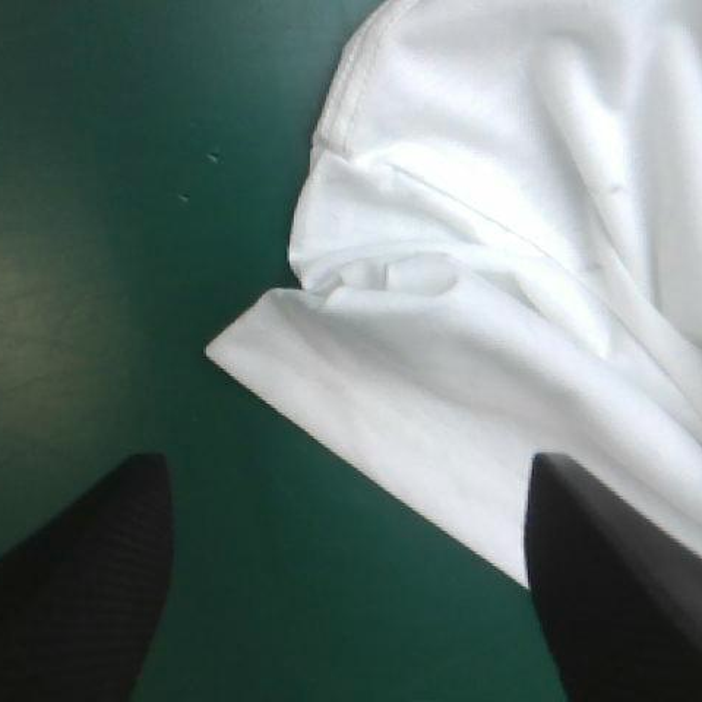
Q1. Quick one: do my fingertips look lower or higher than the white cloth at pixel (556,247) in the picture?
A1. Lower

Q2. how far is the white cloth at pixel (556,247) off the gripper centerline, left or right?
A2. Right by 5.9 cm

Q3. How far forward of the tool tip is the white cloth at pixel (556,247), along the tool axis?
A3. 10.1 cm

